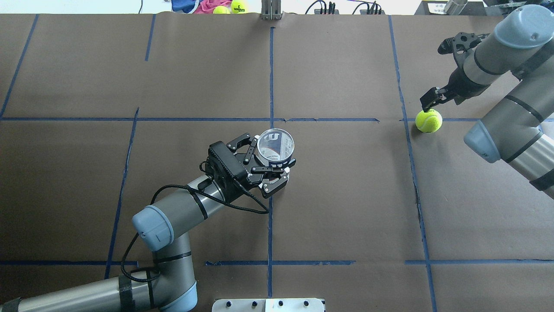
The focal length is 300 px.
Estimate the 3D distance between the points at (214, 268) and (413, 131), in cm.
67.0
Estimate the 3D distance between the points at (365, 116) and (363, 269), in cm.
42.7
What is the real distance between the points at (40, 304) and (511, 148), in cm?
85.3
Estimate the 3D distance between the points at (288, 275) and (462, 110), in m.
0.705
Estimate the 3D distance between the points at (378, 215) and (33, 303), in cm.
73.9
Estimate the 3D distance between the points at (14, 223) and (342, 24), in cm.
111.7
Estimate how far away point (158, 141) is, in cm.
86.8
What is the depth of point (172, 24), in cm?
102.0
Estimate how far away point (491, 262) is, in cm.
76.0
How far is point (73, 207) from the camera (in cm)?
79.6
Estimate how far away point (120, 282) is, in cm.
56.0
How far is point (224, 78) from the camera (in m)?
0.945
